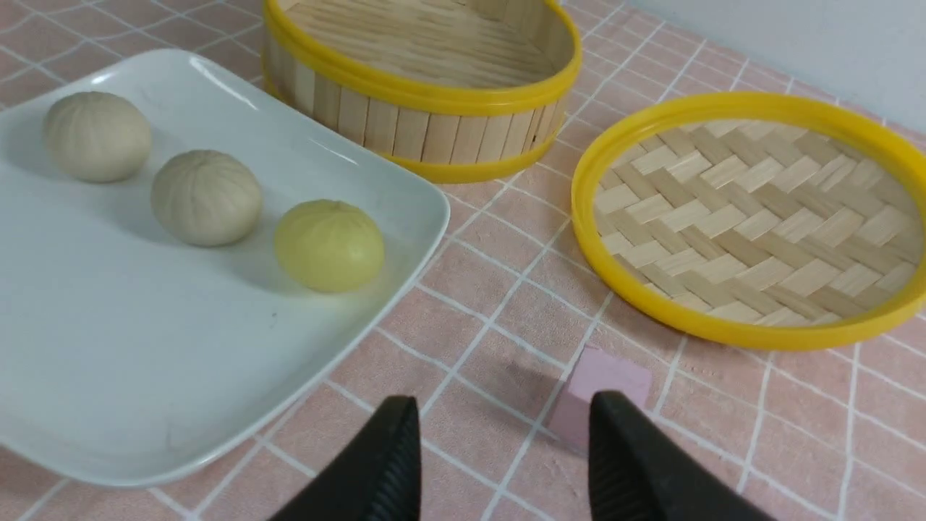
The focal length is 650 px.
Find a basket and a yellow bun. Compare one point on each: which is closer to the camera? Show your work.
Basket: at (413, 98), depth ≈ 38.7 cm
Yellow bun: at (329, 247), depth ≈ 31.4 cm
Compare the depths: 31.4 < 38.7
Closer: yellow bun
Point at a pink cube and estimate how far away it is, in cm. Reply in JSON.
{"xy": [602, 371], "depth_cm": 30.4}
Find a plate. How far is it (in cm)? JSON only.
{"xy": [168, 341], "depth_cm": 30.1}
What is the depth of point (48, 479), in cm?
25.4
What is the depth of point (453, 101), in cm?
39.1
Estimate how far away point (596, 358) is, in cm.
30.9
